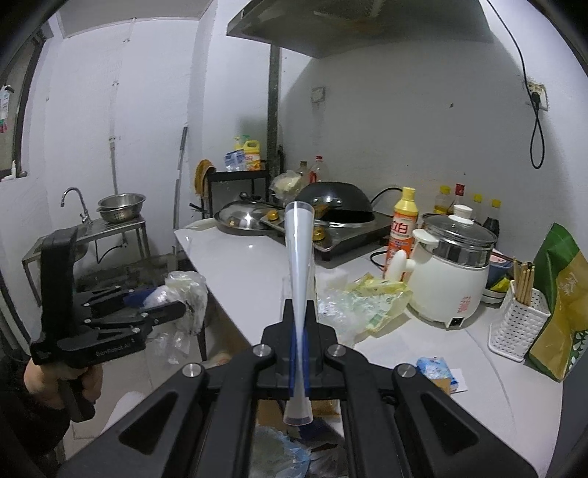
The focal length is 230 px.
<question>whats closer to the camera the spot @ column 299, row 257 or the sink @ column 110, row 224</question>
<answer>spot @ column 299, row 257</answer>
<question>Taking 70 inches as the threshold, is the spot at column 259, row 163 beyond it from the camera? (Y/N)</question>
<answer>N</answer>
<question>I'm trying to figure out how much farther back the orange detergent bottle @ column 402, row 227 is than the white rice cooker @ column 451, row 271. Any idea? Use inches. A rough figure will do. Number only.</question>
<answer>4</answer>
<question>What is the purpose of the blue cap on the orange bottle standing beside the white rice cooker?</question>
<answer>The cap on the orange bottle is yellow rather than blue, and it serves to close the bottle.</answer>
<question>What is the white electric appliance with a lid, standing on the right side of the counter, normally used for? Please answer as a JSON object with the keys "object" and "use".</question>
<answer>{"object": "rice cooker", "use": "cooking rice"}</answer>
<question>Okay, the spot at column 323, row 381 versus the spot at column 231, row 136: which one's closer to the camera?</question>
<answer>spot at column 323, row 381</answer>
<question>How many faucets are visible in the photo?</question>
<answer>There is one faucet visible in the photo.</answer>
